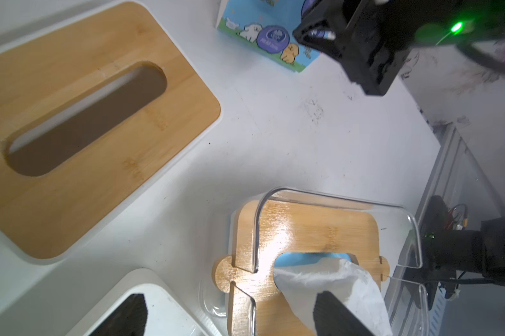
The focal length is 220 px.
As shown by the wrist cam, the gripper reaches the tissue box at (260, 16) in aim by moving up.
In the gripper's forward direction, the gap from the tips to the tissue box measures 240mm.
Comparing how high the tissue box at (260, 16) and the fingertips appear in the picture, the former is higher.
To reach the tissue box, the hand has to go right.
